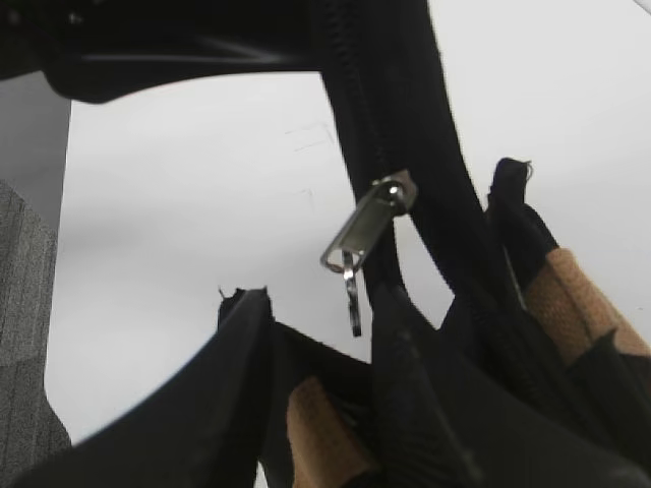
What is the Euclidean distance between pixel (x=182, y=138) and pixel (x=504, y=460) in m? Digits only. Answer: 0.447
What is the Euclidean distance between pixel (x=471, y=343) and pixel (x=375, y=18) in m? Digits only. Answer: 0.080
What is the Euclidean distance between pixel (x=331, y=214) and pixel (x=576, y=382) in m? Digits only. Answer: 0.267
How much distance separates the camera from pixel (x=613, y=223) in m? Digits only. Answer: 0.334
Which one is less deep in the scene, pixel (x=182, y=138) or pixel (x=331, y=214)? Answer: pixel (x=331, y=214)
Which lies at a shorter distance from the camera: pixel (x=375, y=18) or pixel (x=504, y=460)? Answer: pixel (x=504, y=460)
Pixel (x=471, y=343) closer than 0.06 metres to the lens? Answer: No
